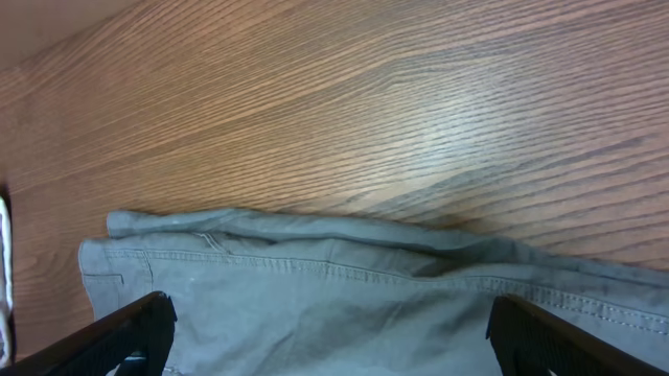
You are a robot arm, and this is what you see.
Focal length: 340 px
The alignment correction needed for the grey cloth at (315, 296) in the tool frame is 1.5 centimeters left and 13.0 centimeters down.
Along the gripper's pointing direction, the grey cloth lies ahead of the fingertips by 14.8 centimeters.
